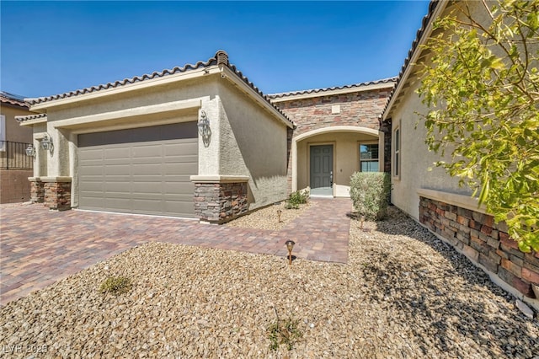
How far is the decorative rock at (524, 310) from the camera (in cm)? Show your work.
Opposite edges: (515, 301), (534, 317)
True size ≈ 23.3 cm
Size in pixels = √((534 − 515)² + (317 − 301)²) = 25 px
Focal length ≈ 210 px
Distance = focal length × true size ÷ size in pixels = 210 × 23.3 ÷ 25 = 195.7 cm
